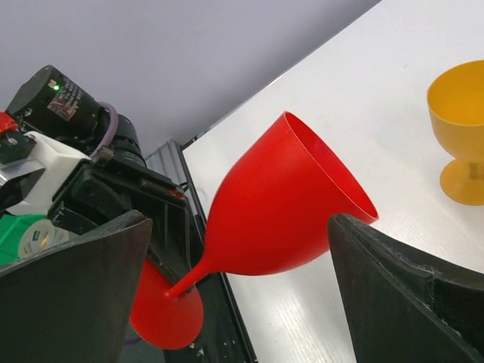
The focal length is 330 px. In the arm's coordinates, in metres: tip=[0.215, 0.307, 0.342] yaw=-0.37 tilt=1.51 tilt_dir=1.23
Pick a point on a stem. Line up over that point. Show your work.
Stem: at (473, 175)
Going straight down, the gripper lands at: (284, 259)
Gap right in the image ≈ 0.162 m
Gap up in the image ≈ 0.179 m
Image right, in the arm's axes = (cos(yaw), sin(yaw)) = (cos(-0.37), sin(-0.37)) = (0.932, -0.362)
Image up, in the arm's axes = (-sin(yaw), cos(yaw)) = (0.362, 0.932)
Move = gap right × image right + gap up × image up = 0.162 × (0.932, -0.362) + 0.179 × (0.362, 0.932) = (0.216, 0.108) m
New position = tip + move = (0.215, 0.307) + (0.216, 0.108) = (0.431, 0.415) m
Length of the move = √(0.216² + 0.108²) = 0.241 m
Lined up before the move (within 0.02 m)? 0.241 ≥ 0.02, so no
